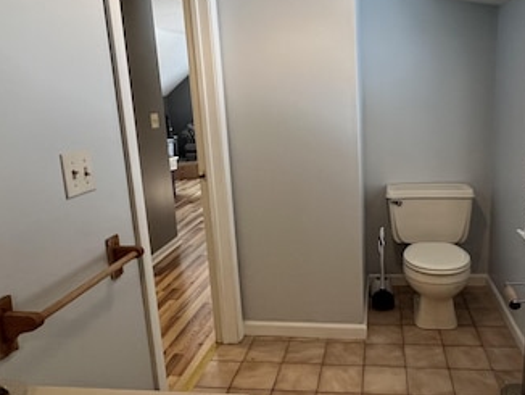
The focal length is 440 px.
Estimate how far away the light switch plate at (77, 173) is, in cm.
114.6
